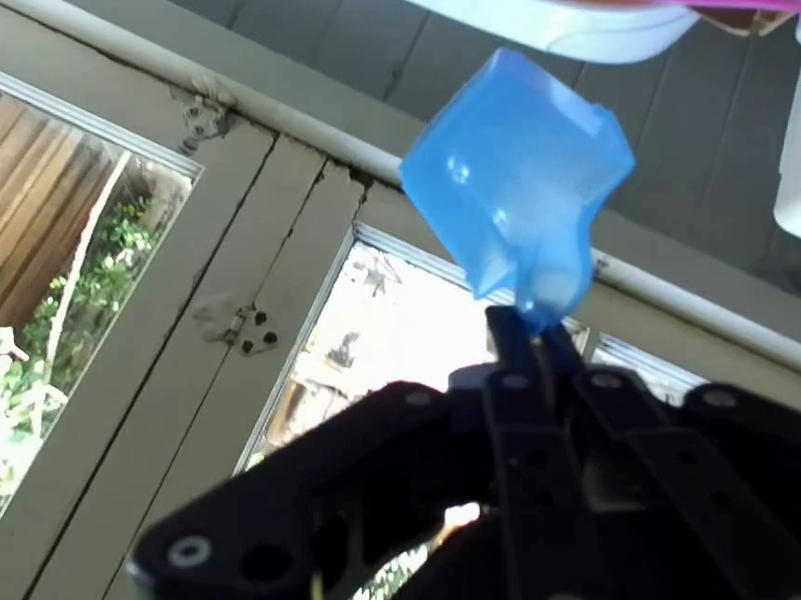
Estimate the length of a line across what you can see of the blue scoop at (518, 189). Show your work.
Actual size ≈ 4.7 cm
Edge pixels: (465, 271), (579, 96)
Size in the image = √((579 − 465)² + (271 − 96)²) = 209 px
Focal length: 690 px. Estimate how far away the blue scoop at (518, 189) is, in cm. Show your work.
Depth = focal length × actual size / size in the image = 690 × 4.7 / 209 = 15.5 cm
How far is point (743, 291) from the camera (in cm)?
61.5
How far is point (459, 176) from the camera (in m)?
0.16
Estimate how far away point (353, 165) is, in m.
0.64
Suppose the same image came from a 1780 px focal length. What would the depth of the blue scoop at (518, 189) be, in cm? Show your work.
Depth = focal length × actual size / size in the image = 1780 × 4.7 / 209 = 40.0 cm
